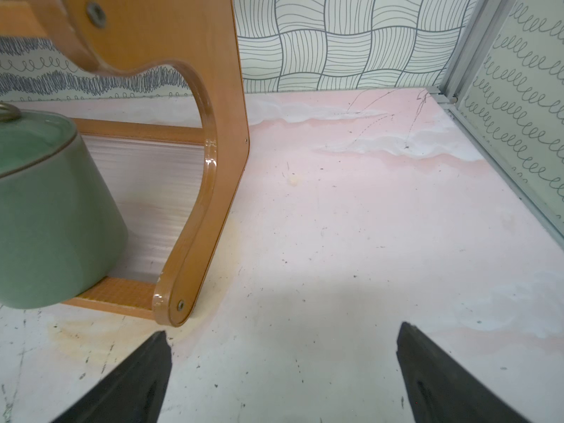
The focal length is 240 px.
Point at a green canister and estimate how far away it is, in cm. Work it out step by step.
Pixel: (37, 234)
Edge pixels: (37, 112), (37, 307)
Apparent span = 307 - 112 = 195 px
Real span ≈ 10.4 cm
Depth = focal length × real span / apparent span = 240 × 10.4 / 195 = 12.8 cm
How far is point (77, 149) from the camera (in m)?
0.128
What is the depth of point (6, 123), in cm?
11.1
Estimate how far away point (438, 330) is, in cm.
16.0
